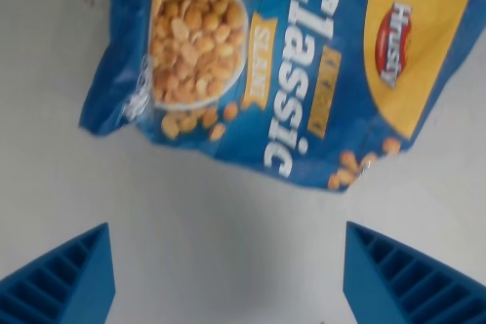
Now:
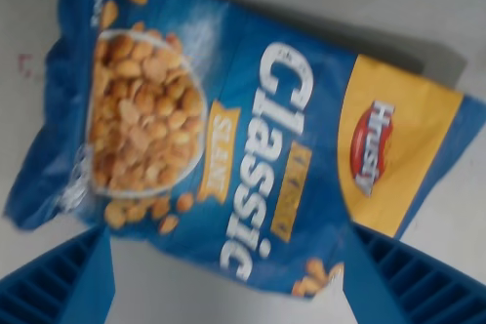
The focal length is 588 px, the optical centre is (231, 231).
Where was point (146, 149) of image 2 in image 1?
[196, 63]
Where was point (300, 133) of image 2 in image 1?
[330, 37]
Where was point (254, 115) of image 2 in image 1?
[289, 24]
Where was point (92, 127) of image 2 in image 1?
[151, 41]
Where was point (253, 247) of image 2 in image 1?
[292, 146]
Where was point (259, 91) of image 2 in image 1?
[293, 0]
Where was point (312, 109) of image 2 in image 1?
[340, 14]
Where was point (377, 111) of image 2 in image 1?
[397, 12]
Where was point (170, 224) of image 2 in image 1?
[218, 132]
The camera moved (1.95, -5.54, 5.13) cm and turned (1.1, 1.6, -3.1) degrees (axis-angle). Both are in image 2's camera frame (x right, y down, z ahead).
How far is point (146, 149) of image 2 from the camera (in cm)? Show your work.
Same point in image 1: (196, 63)
Lens distortion: small
With the camera's turn undone = (196, 63) rotated by (-1.1, -1.6, 3.1) degrees = (189, 73)
Disparity in y = 73 − 149 = -76 px
Pixels from centre = 73 − 231 = -158 px
Depth = (focal length × move down − pixels from centre × move ahead) ÷ disparity = (588 × (-5.54) − (-158) × 5.13) ÷ (-76) = (-3257.52 − (-810.54)) ÷ (-76) = -2446.98 ÷ (-76) = 32.2 cm
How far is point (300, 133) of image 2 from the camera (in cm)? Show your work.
Same point in image 1: (330, 37)
Lens distortion: small
With the camera's turn undone = (330, 37) rotated by (-1.1, -1.6, 3.1) degrees = (323, 55)
Disparity in y = 55 − 133 = -78 px
Pixels from centre = 55 − 231 = -176 px
Depth = (focal length × move down − pixels from centre × move ahead) ÷ disparity = (588 × (-5.54) − (-176) × 5.13) ÷ (-78) = (-3257.52 − (-902.88)) ÷ (-78) = -2354.64 ÷ (-78) = 30.2 cm
